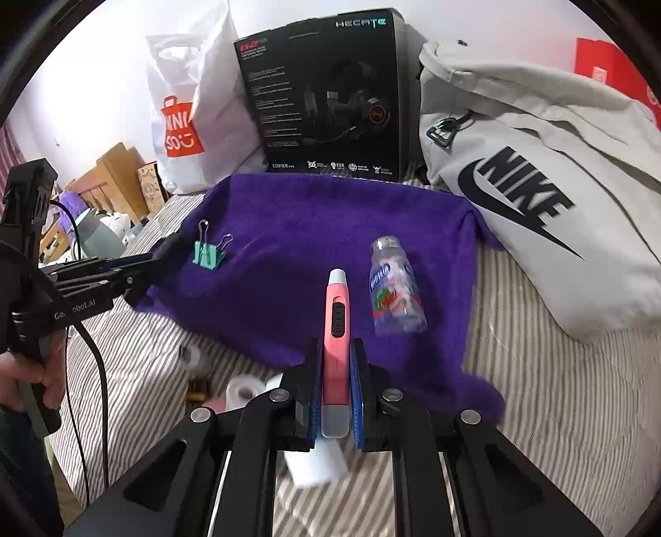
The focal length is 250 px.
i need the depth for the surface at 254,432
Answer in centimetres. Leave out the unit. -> 5.7
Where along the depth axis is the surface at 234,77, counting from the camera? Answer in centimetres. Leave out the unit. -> 24.2
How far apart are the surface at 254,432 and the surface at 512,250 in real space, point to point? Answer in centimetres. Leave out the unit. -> 24.6
